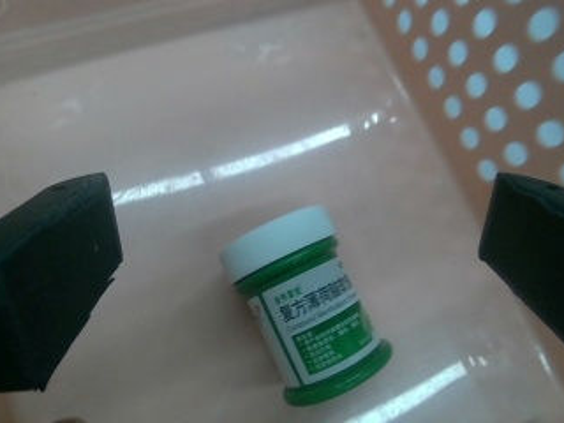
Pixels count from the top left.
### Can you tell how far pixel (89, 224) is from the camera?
7.0cm

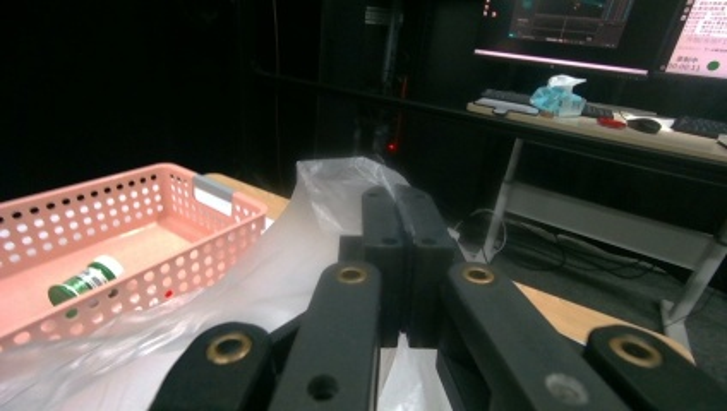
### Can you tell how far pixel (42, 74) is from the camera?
101.1cm

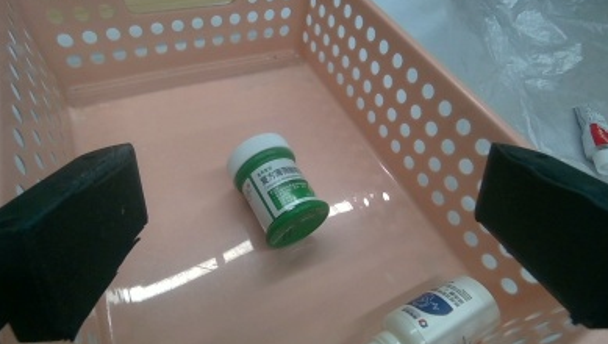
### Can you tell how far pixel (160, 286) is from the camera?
17.2cm

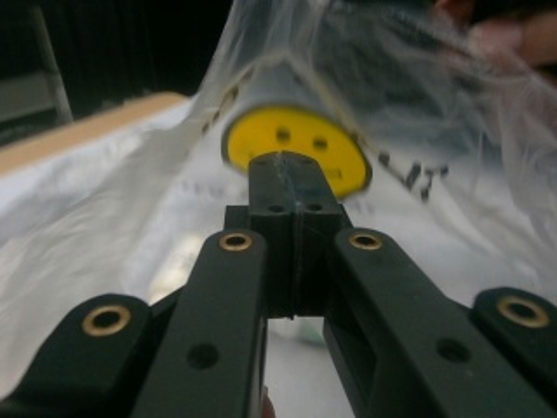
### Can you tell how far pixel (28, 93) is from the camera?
152.1cm

